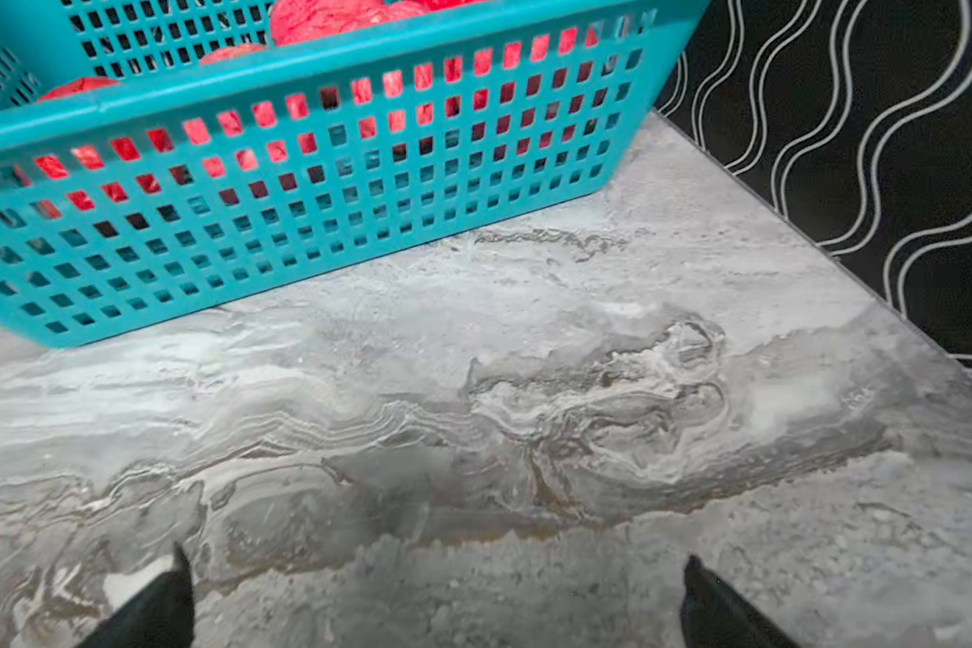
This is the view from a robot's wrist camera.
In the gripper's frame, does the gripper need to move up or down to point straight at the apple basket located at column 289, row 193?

up

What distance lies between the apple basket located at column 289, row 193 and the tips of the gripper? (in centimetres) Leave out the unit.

14.8

